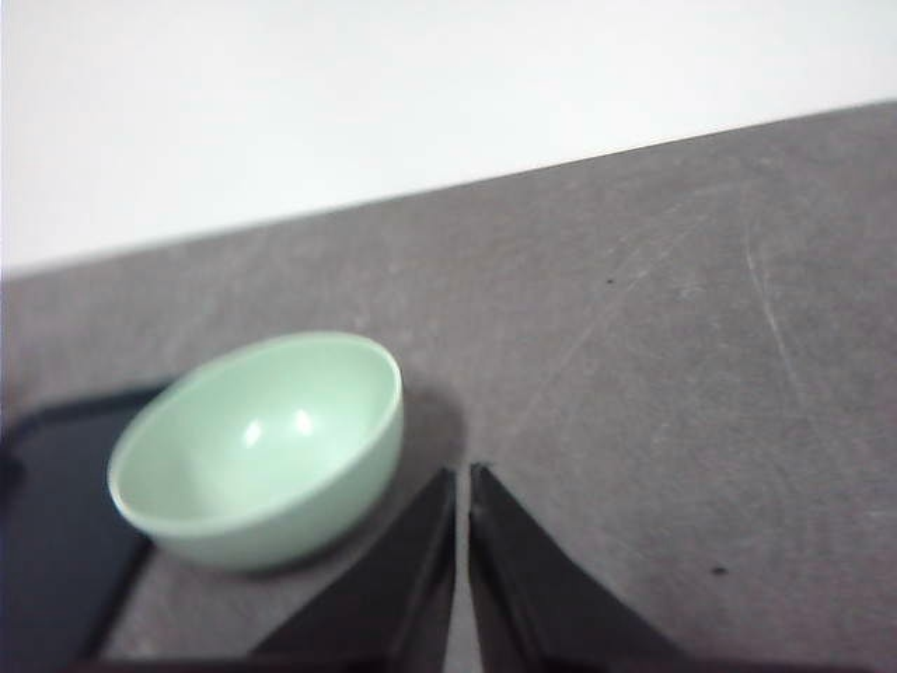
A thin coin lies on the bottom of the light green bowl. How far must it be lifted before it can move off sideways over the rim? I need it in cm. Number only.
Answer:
5
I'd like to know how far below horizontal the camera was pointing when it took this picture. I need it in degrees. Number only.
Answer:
30
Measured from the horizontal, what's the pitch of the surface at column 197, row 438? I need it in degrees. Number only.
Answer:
73
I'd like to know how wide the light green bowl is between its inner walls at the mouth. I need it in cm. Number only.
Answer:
13
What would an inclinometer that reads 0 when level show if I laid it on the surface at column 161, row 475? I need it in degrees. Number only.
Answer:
71
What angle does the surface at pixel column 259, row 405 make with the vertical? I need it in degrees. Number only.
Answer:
13
